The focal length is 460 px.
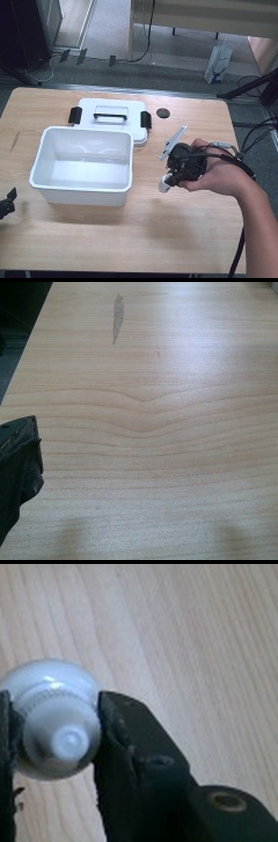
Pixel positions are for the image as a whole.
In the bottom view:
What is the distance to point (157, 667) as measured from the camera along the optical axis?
0.236 meters

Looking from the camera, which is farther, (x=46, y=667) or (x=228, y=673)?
(x=228, y=673)

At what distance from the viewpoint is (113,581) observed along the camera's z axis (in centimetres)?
23.0

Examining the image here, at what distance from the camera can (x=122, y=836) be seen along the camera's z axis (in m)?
0.086

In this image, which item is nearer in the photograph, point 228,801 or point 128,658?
point 228,801

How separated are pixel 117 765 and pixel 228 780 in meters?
0.167

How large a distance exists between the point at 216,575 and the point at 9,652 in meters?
0.110

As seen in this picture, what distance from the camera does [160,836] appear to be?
83 mm

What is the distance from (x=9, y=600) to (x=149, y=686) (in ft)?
0.267

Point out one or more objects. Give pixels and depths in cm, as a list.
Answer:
- small white capped tube (51, 730): 9.3 cm

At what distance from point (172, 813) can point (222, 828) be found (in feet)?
0.041

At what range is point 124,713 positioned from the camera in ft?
0.334

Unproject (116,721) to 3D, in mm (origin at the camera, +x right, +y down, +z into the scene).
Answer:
(-5, 4, 98)

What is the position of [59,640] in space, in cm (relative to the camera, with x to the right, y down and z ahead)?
(-3.9, -3.1, 22.2)

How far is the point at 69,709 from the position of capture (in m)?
0.097

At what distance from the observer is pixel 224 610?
0.246 meters

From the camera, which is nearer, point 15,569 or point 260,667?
point 15,569

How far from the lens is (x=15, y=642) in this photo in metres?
0.216
